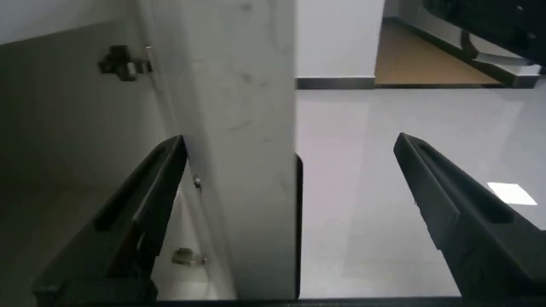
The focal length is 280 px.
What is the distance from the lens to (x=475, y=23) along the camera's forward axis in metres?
0.160

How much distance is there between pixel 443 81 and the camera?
174.5 cm
